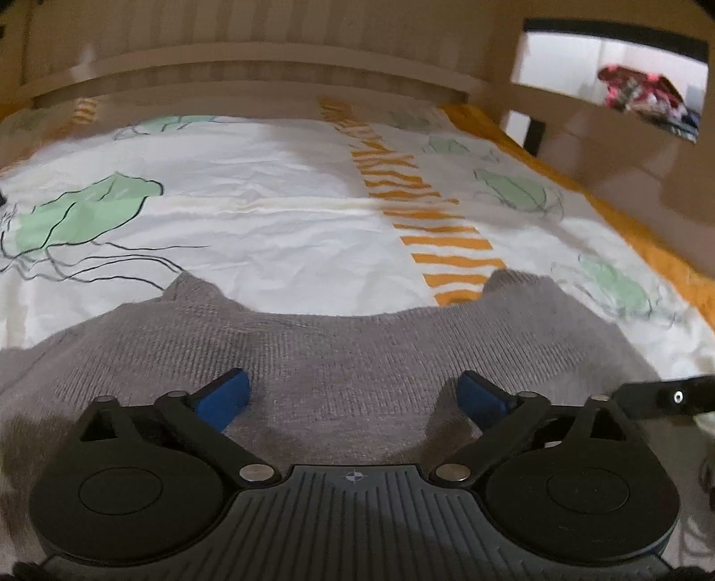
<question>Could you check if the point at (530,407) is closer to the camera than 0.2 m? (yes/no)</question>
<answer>Yes.</answer>
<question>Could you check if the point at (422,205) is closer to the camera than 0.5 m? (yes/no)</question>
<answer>Yes.</answer>
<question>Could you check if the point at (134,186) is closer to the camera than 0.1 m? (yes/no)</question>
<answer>No.</answer>
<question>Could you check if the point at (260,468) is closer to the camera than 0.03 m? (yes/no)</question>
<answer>No.</answer>
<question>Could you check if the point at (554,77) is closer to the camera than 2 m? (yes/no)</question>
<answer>Yes.</answer>
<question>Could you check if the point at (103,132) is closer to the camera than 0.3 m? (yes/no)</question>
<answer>No.</answer>
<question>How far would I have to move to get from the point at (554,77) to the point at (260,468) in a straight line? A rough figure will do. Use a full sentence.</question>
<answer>The actual distance between the point at (554,77) and the point at (260,468) is close to 1.62 m.</answer>
